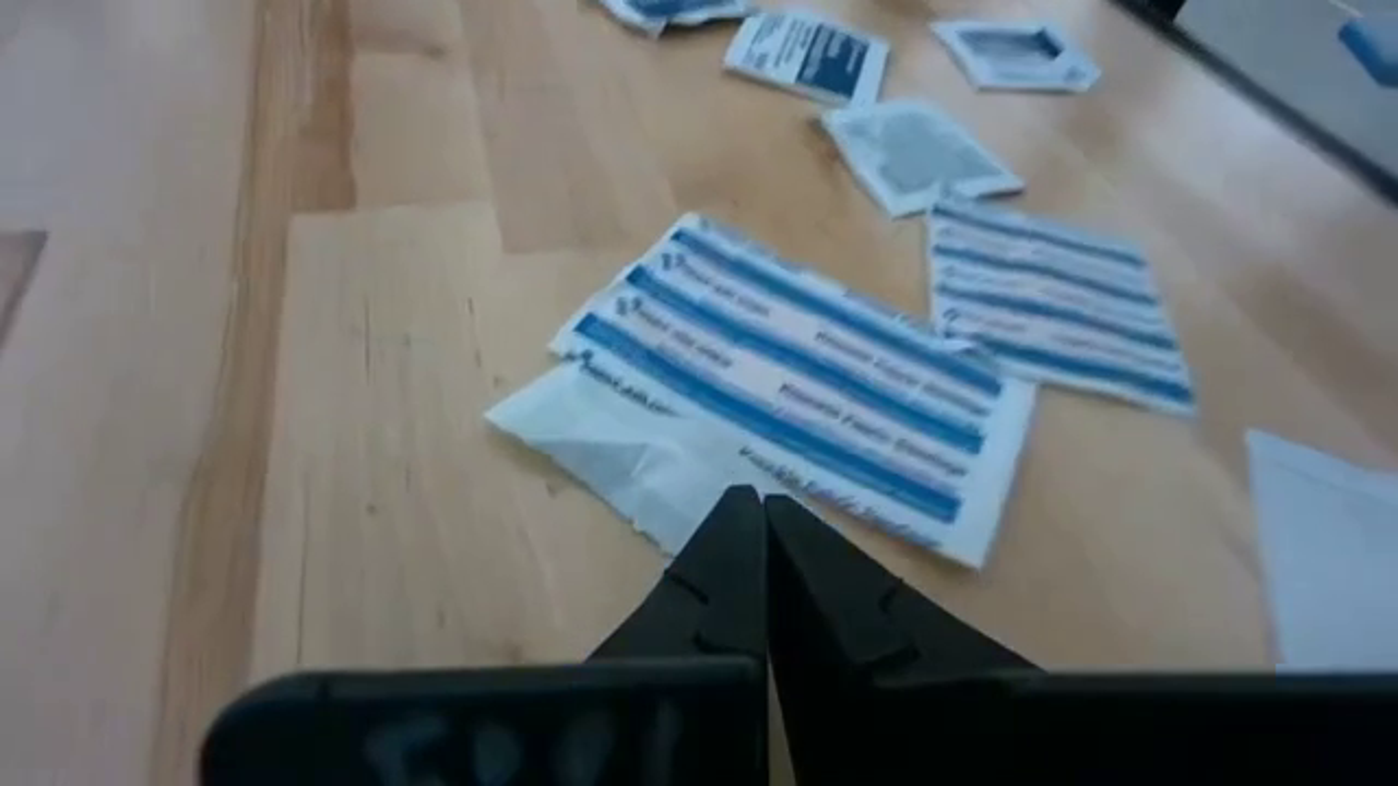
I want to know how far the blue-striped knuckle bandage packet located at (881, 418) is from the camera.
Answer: roughly 0.139 m
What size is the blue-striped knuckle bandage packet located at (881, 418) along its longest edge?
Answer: roughly 0.089 m
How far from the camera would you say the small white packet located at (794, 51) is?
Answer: roughly 0.232 m
